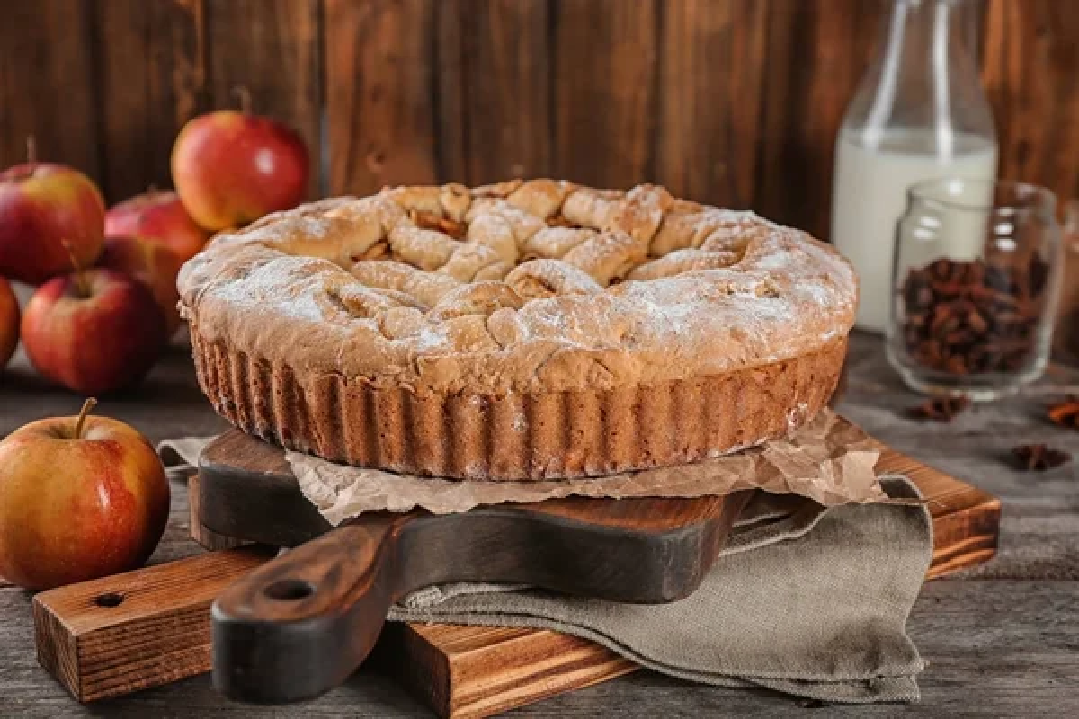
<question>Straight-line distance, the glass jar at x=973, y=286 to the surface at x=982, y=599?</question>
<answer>about 25.8 cm</answer>
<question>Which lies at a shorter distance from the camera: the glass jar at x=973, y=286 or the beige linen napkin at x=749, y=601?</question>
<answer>the beige linen napkin</answer>
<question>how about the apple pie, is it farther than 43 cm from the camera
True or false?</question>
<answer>true</answer>
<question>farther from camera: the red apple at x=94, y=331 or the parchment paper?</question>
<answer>the red apple</answer>
